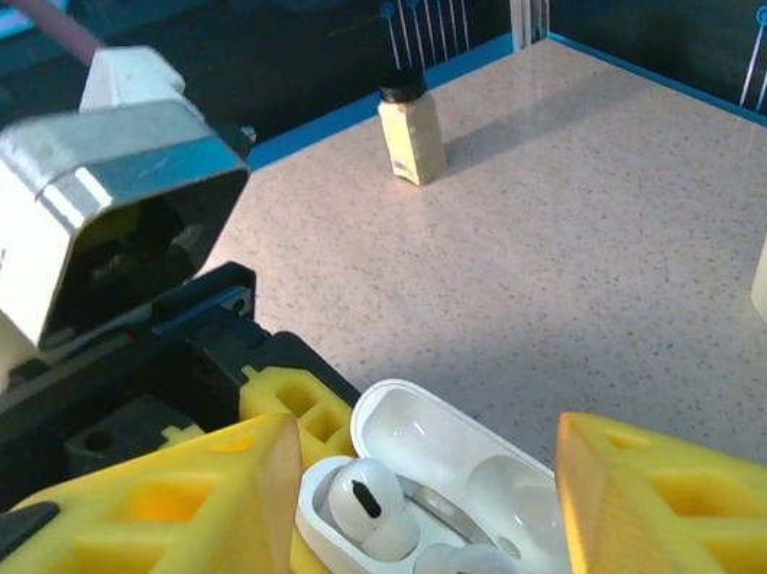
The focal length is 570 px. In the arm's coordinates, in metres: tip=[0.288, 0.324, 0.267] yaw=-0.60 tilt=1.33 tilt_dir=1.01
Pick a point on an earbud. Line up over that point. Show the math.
Earbud: pixel (366, 502)
Spot straight below the gripper: (454, 541)
Offset right in the picture ≈ -0.016 m
Offset up in the picture ≈ 0.005 m
Picture right, in the arm's axes = (cos(yaw), sin(yaw)) = (cos(-0.60), sin(-0.60)) = (0.825, -0.565)
Picture up, in the arm's axes = (-sin(yaw), cos(yaw)) = (0.565, 0.825)
Move = offset right * picture right + offset up * picture up = -0.016 * (0.825, -0.565) + 0.005 * (0.565, 0.825) = (-0.010, 0.013) m
Goal = tip + move = (0.288, 0.324) + (-0.010, 0.013) = (0.278, 0.337) m
Distance to move = sqrt((-0.010)^2 + 0.013^2) = 0.016 m
Lined up before moving (within 0.02 m)? 0.016 < 0.02, so yes
